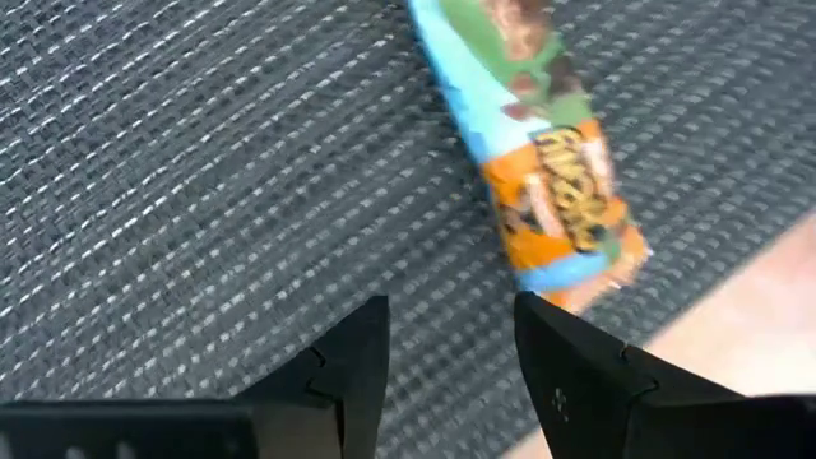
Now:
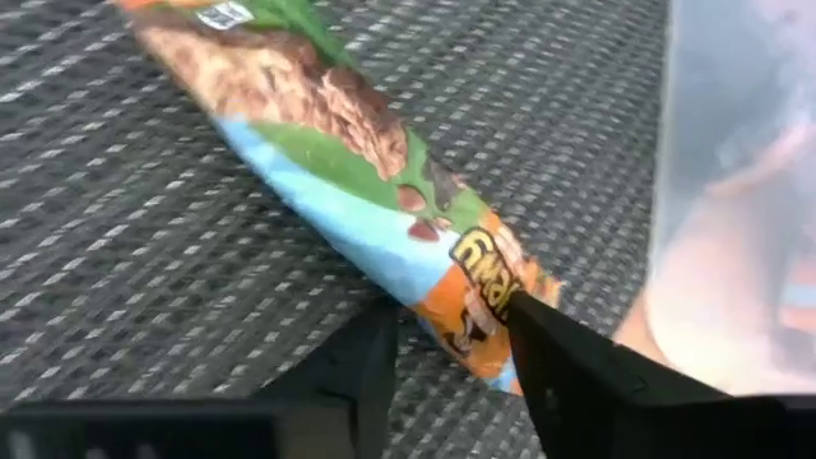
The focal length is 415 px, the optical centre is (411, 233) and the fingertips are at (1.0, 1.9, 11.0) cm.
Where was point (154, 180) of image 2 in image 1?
[365, 38]
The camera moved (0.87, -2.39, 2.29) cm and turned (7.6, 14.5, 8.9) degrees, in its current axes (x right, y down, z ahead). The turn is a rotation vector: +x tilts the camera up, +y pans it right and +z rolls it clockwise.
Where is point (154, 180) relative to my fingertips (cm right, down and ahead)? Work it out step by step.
In image 1: (365, 38)
Lens distortion: small
With the camera's turn undone = (365, 38) rotated by (-7.6, -14.5, -8.9) degrees = (232, 108)
Shift in x = 232 − 154 = 78 px
Pixels from centre = 232 − 411 = -179 px
Depth = (focal length × move right − pixels from centre × move ahead) ÷ shift = (415 × 0.87 − (-179) × 2.29) ÷ 78 = (361.05 − (-409.91)) ÷ 78 = 770.96 ÷ 78 = 9.9 cm
Right of the camera = (x − centre x) × depth ÷ focal length = (154 − 411) × 9.9 ÷ 415 = -6.1 cm
Down from the camera = (y − centre y) × depth ÷ focal length = (180 − 233) × 9.9 ÷ 415 = -1.3 cm
Offset = (right, down, depth) − fingertips = (-6.1, -1.3, 9.9) − (1.0, 1.9, 11.0) = (-7.1, -3.2, -1.1) cm
If I closed now, would that point be between the fingertips? no
